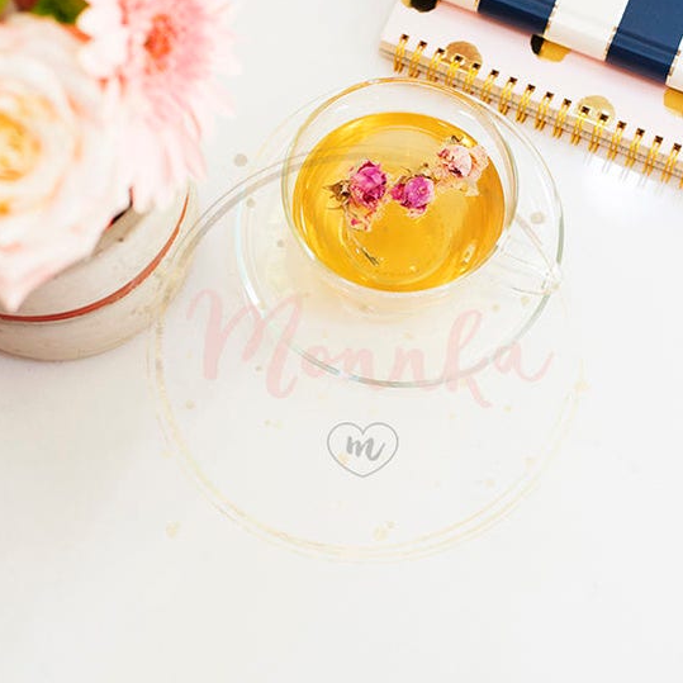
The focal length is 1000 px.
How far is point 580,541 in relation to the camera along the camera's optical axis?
0.60 metres

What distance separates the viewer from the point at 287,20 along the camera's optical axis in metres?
0.68

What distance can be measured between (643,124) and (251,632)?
0.41m

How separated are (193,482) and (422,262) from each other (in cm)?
20

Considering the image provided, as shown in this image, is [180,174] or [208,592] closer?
[180,174]

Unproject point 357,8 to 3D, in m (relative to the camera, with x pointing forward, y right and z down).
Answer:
(0.68, 0.01, -0.23)

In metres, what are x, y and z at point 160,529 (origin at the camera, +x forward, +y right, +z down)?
(0.60, -0.11, 0.11)

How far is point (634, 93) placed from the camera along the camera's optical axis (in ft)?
2.16

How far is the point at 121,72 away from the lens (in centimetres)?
31

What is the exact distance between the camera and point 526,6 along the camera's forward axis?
65 centimetres

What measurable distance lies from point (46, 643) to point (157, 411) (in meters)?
0.15

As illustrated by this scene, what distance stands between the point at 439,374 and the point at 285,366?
96mm

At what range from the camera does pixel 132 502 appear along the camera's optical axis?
60 cm

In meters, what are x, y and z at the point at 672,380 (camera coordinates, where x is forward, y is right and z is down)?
(0.63, 0.21, 0.02)

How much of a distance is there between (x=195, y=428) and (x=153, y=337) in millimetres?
64

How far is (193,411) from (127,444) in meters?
0.04

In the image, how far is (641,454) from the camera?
0.62 metres

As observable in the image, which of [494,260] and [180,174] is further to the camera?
[494,260]

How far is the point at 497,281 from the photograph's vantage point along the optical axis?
2.08ft

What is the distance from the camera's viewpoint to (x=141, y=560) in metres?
0.59

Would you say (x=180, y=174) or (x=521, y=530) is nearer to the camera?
(x=180, y=174)
